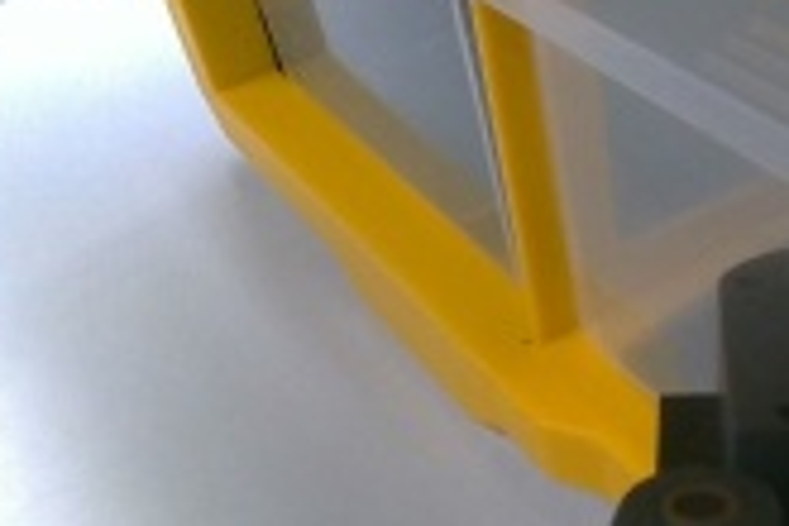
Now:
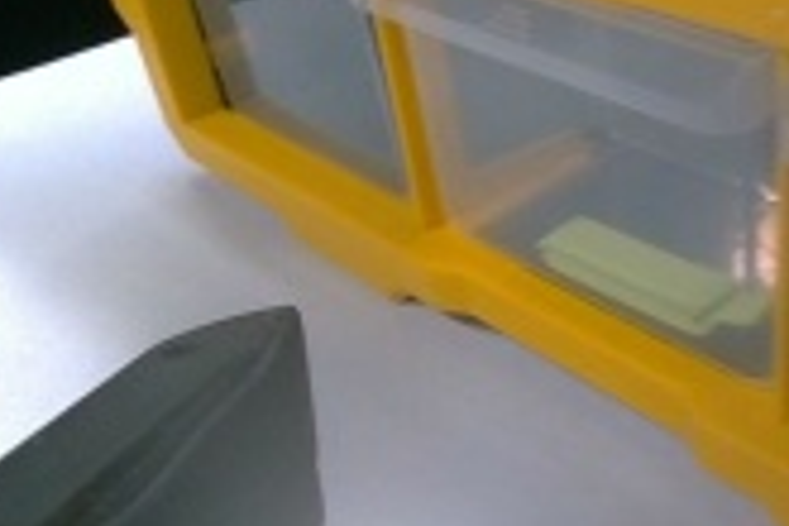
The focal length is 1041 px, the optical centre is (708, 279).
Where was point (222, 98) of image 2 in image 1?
[273, 57]
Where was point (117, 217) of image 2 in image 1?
[124, 221]
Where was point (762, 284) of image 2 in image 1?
out of view
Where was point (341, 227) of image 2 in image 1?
[415, 303]
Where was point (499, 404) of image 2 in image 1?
out of view
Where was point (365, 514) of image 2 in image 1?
out of view
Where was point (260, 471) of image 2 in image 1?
on the gripper
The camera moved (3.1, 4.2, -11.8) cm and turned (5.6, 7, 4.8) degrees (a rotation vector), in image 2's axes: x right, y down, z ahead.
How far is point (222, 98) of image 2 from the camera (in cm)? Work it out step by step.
Same point in image 1: (273, 57)
Lens distortion: small
With the camera's turn undone = (273, 57) rotated by (-5.6, -7, -4.8) degrees = (109, 195)
Shift in x = 109 - 222 = -113 px
Pixels from centre = 109 - 708 = -599 px
Depth = (focal length · move right - pixels from centre · move ahead) / shift = (1041 · 3.1 - (-599) · (-11.8)) / (-113) = (3227.1 - 7068.2) / (-113) = -3841.1 / (-113) = 34.0 cm
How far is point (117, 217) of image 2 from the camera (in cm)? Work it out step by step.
Same point in image 1: (124, 221)
Lens distortion: small
With the camera's turn undone = (124, 221) rotated by (-5.6, -7, -4.8) degrees = (-56, 381)
Shift in x = -56 - 117 = -173 px
Pixels from centre = -56 - 708 = -764 px
Depth = (focal length · move right - pixels from centre · move ahead) / shift = (1041 · 3.1 - (-764) · (-11.8)) / (-173) = (3227.1 - 9015.2) / (-173) = -5788.1 / (-173) = 33.5 cm
